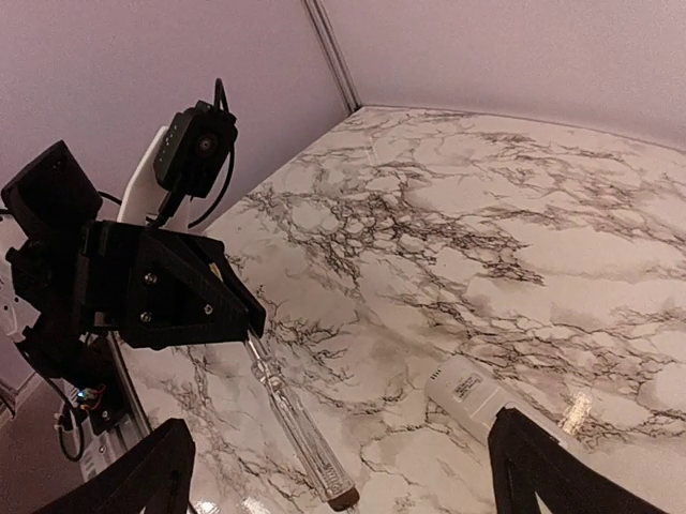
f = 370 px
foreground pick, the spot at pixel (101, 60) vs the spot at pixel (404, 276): the spot at pixel (404, 276)
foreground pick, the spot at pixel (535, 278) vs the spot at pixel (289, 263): the spot at pixel (535, 278)
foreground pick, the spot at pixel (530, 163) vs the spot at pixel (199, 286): the spot at pixel (199, 286)
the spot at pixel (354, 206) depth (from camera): 52.9 cm
